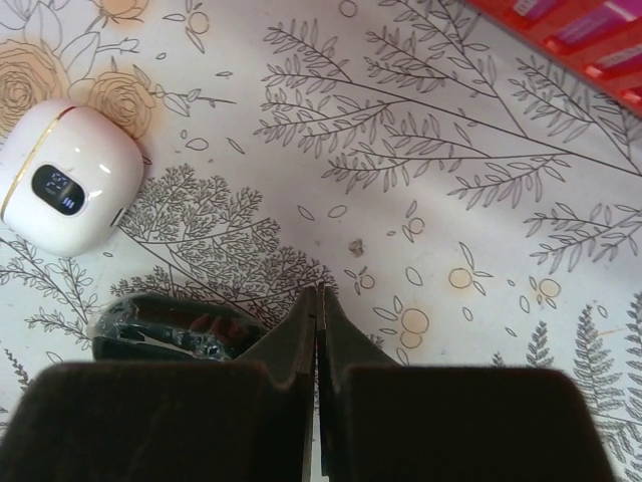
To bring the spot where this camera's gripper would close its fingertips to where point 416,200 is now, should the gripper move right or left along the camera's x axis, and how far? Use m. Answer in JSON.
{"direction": "right", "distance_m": 0.037}

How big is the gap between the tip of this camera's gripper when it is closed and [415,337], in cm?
4.3

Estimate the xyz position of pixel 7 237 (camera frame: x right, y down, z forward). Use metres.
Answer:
(-0.131, -0.003, 0.162)

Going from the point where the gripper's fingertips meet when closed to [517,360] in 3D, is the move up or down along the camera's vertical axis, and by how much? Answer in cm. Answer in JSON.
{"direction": "down", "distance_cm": 2.6}

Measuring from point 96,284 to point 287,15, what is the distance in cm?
13.0

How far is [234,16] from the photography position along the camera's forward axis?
0.144 m

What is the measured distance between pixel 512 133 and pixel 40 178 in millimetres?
166

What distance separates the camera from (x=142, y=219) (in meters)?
0.157

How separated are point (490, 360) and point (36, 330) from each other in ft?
0.621

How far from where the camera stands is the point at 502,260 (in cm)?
14.9

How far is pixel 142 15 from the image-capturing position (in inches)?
5.74

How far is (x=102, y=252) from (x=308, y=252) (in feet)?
0.278

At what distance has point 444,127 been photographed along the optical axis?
0.471ft

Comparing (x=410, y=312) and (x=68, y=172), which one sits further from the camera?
(x=410, y=312)

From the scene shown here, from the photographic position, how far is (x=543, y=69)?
0.139 m

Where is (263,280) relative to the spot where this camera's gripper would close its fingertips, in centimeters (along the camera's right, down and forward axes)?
(-2.2, -0.5, 0.8)

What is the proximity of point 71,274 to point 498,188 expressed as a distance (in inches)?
6.83

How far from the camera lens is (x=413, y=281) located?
0.501 feet

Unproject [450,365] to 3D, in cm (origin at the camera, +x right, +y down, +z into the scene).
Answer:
(5.1, 4.7, 15.6)

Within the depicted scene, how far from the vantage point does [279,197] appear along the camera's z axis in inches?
5.97

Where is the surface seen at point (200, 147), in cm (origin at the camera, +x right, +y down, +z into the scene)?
(-4.7, -3.8, 15.1)

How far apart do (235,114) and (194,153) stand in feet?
0.071

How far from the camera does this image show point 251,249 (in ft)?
0.510
